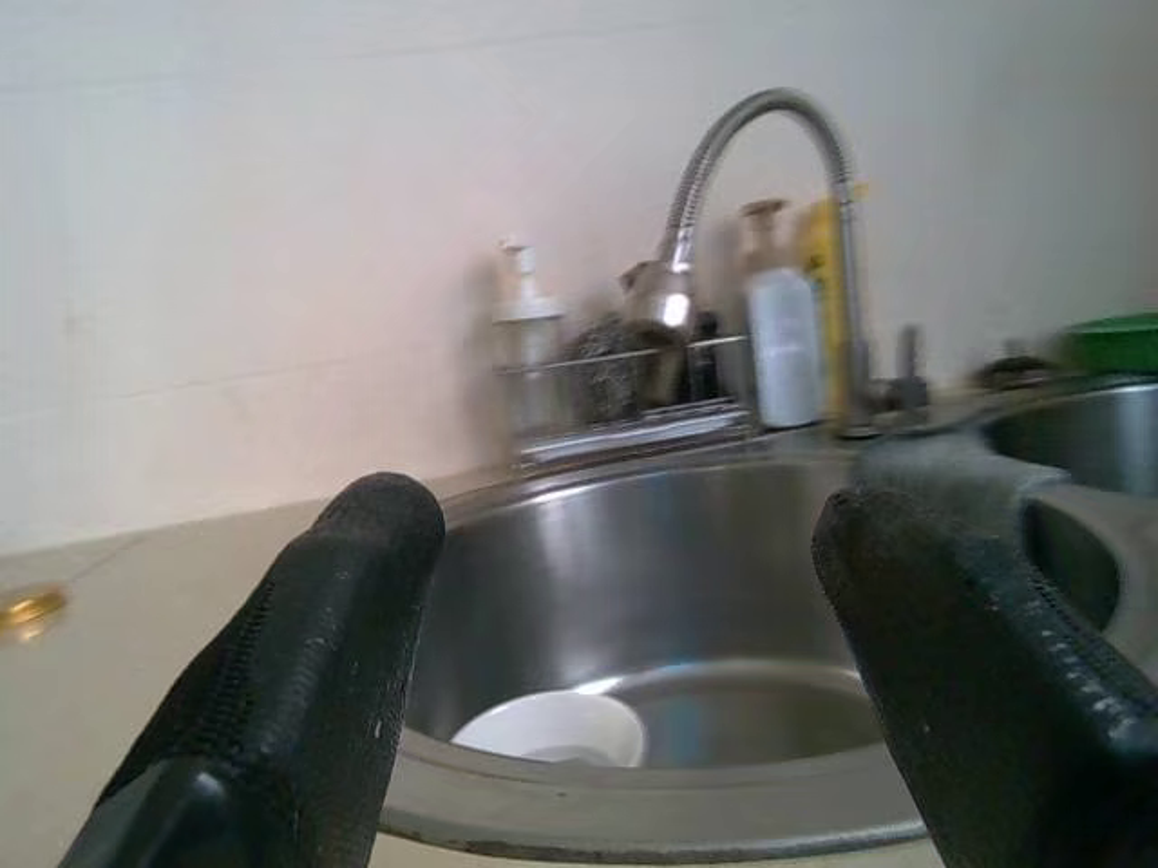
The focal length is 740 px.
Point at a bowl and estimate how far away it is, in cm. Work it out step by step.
Position in the image: (552, 729)
Opposite edges: (474, 719), (646, 732)
Size in pixels = √((646 - 474)² + (732 - 719)²) = 172 px
Real size ≈ 11.2 cm
Depth = focal length · real size / size in pixels = 740 · 11.2 / 172 = 48.2 cm
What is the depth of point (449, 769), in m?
0.232
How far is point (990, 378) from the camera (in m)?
0.713
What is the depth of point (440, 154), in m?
0.621
